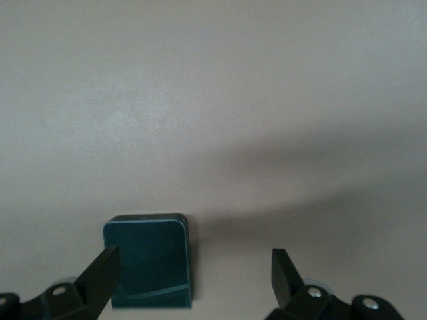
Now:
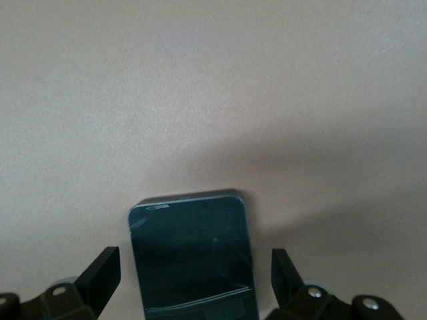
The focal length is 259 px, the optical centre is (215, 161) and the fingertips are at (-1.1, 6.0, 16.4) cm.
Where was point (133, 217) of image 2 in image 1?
[107, 231]
